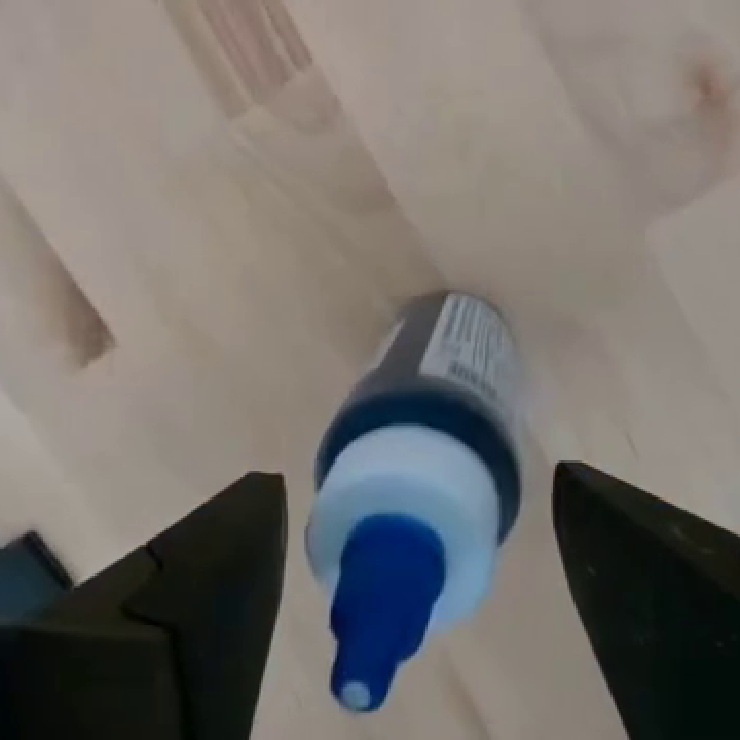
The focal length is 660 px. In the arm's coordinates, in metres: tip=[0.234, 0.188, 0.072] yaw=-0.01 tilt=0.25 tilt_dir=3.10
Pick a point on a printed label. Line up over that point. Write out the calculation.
Printed label: pixel (471, 350)
Going straight down, the gripper lands at: (423, 486)
Gap right in the picture ≈ 0.005 m
Gap up in the picture ≈ 0.017 m
Picture right, in the arm's axes = (cos(yaw), sin(yaw)) = (cos(-0.01), sin(-0.01)) = (1.000, -0.010)
Picture up, in the arm's axes = (-sin(yaw), cos(yaw)) = (0.010, 1.000)
Move = gap right × picture right + gap up × picture up = 0.005 × (1.000, -0.010) + 0.017 × (0.010, 1.000) = (0.005, 0.017) m
Target = tip + move = (0.234, 0.188) + (0.005, 0.017) = (0.239, 0.205) m
Distance to move = √(0.005² + 0.017²) = 0.018 m
Lined up before the move (within 0.02 m)? 0.018 < 0.02, so yes
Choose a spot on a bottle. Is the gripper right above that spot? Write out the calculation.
Bottle: pixel (418, 465)
Going straight down, the gripper lands at: (423, 486)
Gap right in the picture ≈ 0.003 m
Gap up in the picture ≈ 0.017 m
Picture right, in the arm's axes = (cos(yaw), sin(yaw)) = (cos(-0.01), sin(-0.01)) = (1.000, -0.010)
Picture up, in the arm's axes = (-sin(yaw), cos(yaw)) = (0.010, 1.000)
Move = gap right × picture right + gap up × picture up = 0.003 × (1.000, -0.010) + 0.017 × (0.010, 1.000) = (0.003, 0.017) m
Target = tip + move = (0.234, 0.188) + (0.003, 0.017) = (0.237, 0.205) m
Distance to move = √(0.003² + 0.017²) = 0.017 m
Lined up (within 0.02 m)? 0.017 < 0.02, so yes
